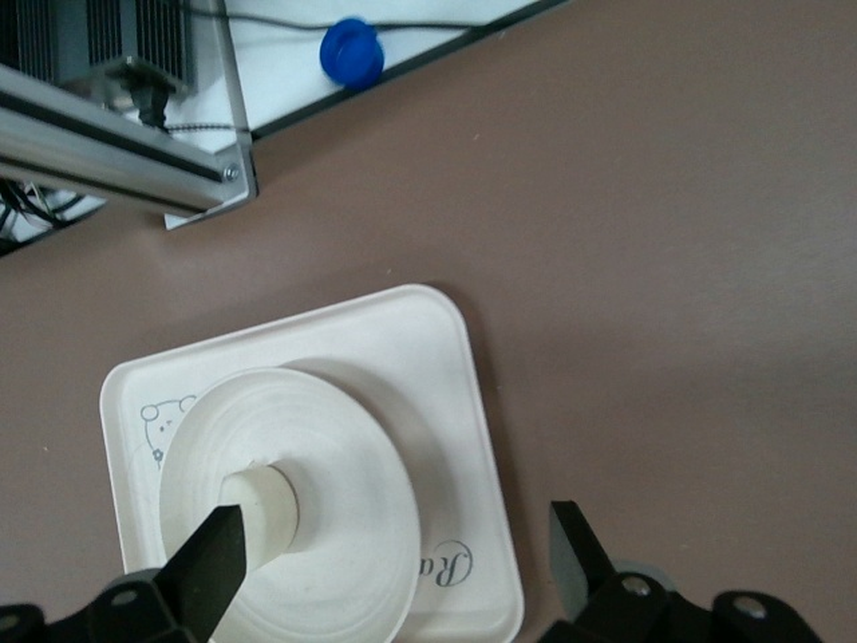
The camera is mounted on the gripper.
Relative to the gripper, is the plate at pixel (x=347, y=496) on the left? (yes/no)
yes
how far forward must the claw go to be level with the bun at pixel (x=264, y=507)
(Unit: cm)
15.7 centimetres more.
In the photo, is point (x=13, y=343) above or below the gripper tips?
In the photo, point (x=13, y=343) is above the gripper tips.
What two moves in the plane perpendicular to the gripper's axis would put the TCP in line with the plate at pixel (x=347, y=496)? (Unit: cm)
Move 4.2 centimetres to the left and 7.2 centimetres down.
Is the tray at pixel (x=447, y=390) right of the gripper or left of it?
I'm going with right.
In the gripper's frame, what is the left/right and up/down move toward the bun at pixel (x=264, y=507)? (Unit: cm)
The sideways and vertical offset from the gripper's axis to the bun at pixel (x=264, y=507) is 9.4 centimetres to the left and 7.5 centimetres down.
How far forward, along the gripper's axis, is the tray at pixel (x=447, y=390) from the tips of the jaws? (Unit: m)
That'd be 0.150 metres.
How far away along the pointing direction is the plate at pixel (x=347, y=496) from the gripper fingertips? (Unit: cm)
It's 16.6 centimetres.
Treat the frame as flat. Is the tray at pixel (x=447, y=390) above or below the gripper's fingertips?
The tray at pixel (x=447, y=390) appears above the gripper's fingertips in the frame.
